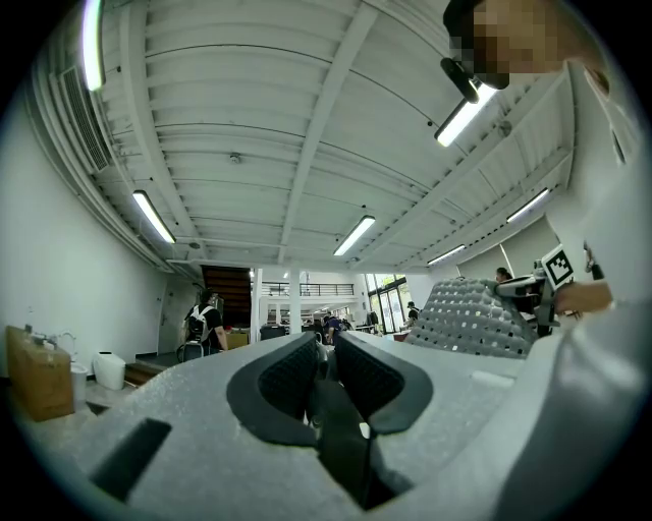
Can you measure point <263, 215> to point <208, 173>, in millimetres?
Estimated: 976 mm.

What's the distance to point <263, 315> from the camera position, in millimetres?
Approximately 4134 mm.

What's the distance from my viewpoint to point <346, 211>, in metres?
Its depth is about 2.323 m.

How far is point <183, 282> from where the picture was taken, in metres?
Around 3.450 m.

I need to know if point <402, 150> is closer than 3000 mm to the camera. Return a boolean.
true

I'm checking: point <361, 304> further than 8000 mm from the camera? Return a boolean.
false

